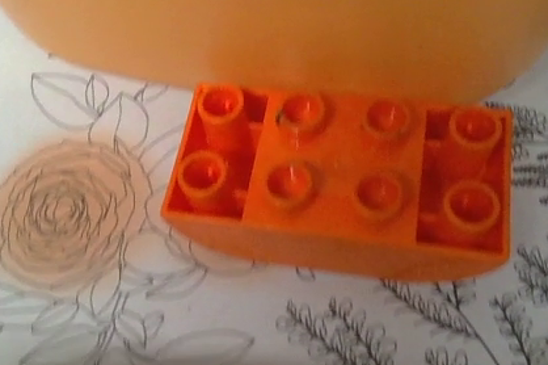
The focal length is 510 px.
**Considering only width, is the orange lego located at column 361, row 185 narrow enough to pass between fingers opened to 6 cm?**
Yes.

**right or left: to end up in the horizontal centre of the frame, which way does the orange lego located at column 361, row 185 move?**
left

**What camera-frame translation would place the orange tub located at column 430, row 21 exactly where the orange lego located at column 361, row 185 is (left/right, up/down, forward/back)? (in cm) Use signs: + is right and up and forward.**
-1.0, -2.6, 0.8

